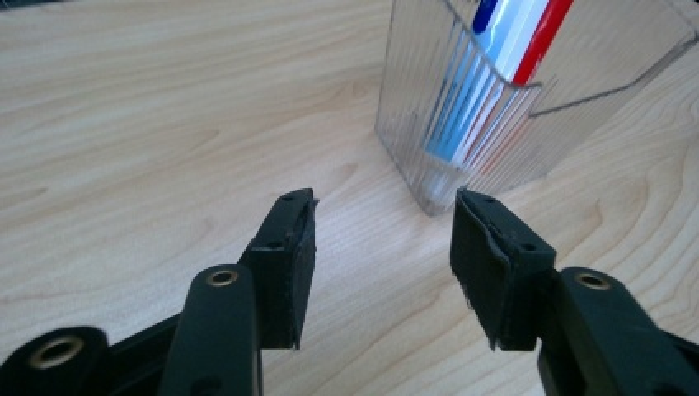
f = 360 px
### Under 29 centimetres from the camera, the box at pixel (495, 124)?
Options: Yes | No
Yes

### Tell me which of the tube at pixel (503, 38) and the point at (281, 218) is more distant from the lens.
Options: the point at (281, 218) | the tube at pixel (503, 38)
the tube at pixel (503, 38)

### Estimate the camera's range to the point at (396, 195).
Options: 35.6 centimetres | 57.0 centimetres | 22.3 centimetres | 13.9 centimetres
22.3 centimetres

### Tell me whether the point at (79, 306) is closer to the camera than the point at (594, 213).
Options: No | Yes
Yes

